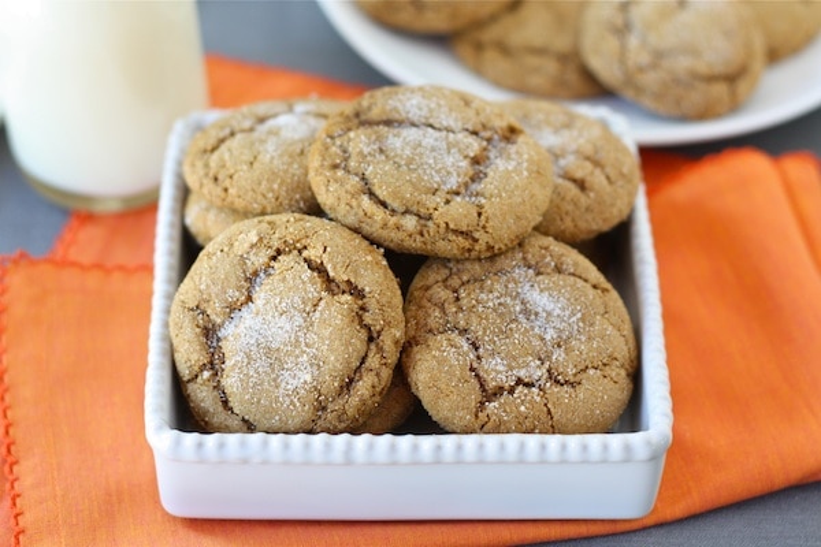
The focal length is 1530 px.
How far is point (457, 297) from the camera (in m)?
0.480
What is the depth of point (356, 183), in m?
0.473
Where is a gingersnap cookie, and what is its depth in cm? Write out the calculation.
Location: (431, 171)
Endpoints: (311, 152), (549, 193)
Apparent size = sqrt((549 - 311)^2 + (193 - 152)^2) = 242 px
Real size: about 7.6 cm
Distance from the camera = focal length * real size / apparent size = 1530 * 7.6 / 242 = 48.0 cm
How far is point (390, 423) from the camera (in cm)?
47.8
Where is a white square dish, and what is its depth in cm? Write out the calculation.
Location: (408, 454)
Endpoints: (145, 413), (671, 438)
Apparent size = sqrt((671 - 145)^2 + (438 - 413)^2) = 527 px
Real size: about 15.8 cm
Distance from the camera = focal length * real size / apparent size = 1530 * 15.8 / 527 = 45.9 cm
